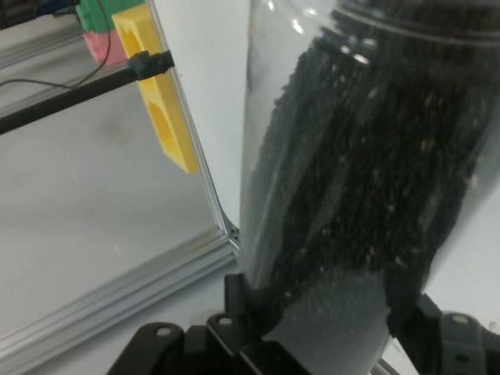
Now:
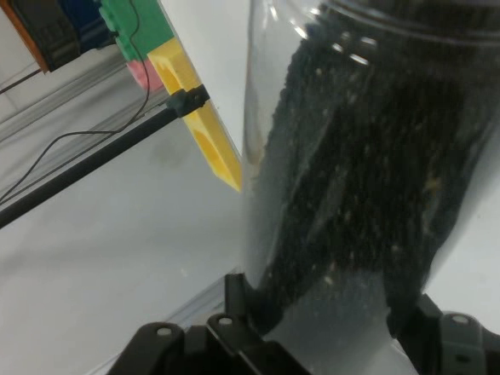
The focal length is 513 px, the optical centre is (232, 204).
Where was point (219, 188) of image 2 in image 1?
[164, 170]
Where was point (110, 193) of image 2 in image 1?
[48, 161]
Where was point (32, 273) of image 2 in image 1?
out of view
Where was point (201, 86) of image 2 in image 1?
[166, 52]
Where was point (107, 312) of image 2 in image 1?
[29, 279]
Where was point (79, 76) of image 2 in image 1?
[30, 40]
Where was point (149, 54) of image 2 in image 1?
[114, 16]
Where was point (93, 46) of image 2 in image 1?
[50, 11]
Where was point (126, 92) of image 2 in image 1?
[78, 64]
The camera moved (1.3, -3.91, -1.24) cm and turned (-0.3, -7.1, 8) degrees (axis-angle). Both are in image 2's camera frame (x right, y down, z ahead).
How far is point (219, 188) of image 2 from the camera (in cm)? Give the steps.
Same point in image 1: (164, 170)
Lens distortion: small
Without the rotation = (164, 170) rotated by (0.3, 7.1, -8) degrees = (224, 173)
Shift in y = 173 − 188 = -15 px
Pixels from centre = 173 − 204 = -31 px
Depth = (focal length × move down − pixels from centre × move ahead) / shift = (513 × (-3.91) − (-31) × (-1.24)) / (-15) = (-2005.83 − 38.44) / (-15) = -2044.27 / (-15) = 136.3 cm
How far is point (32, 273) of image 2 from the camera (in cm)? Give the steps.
Same point in image 1: out of view, so can't triangulate
Estimated depth ≈ 137.1 cm
